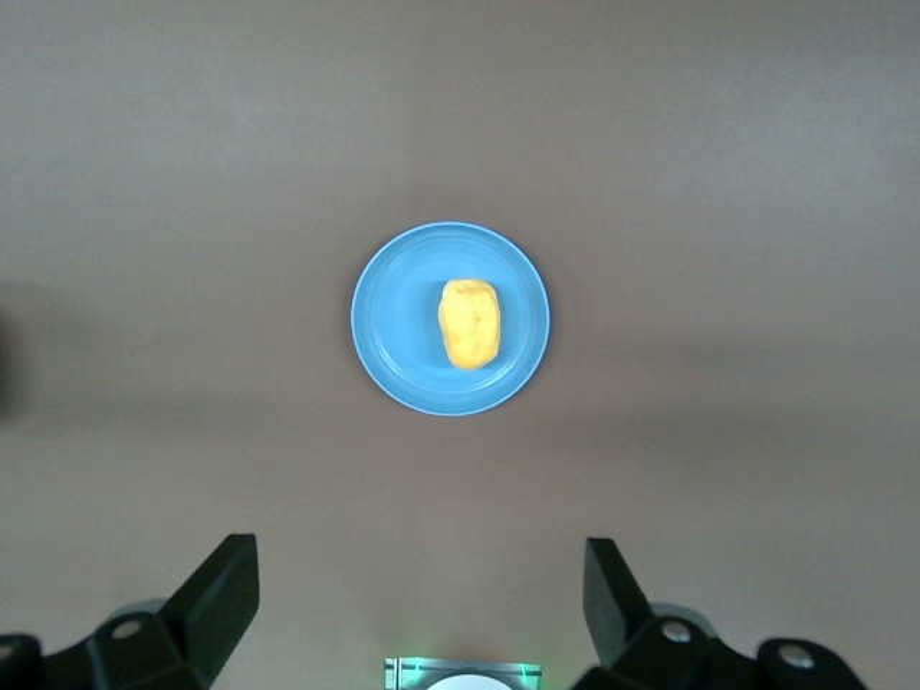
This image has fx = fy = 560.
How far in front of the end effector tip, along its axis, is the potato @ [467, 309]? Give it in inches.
14.6 in.

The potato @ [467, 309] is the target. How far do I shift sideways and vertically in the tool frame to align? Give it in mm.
Right 18 mm and up 53 mm.

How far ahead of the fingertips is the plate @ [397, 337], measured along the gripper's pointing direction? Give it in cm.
42.2 cm.

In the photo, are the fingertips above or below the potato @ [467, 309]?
Below.

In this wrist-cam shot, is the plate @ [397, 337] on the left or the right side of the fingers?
Left.

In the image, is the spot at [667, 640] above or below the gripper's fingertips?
Below.

